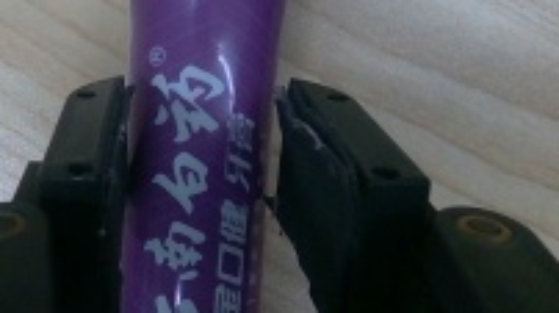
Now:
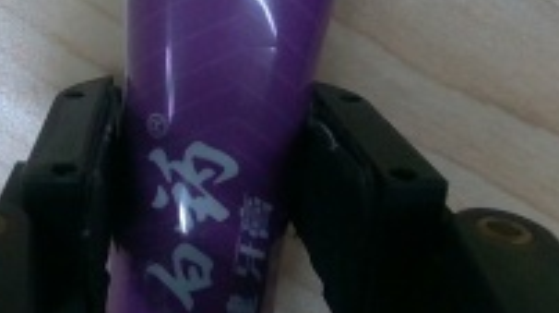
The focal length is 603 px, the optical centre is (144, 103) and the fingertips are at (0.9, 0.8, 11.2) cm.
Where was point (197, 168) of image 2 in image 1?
[190, 87]
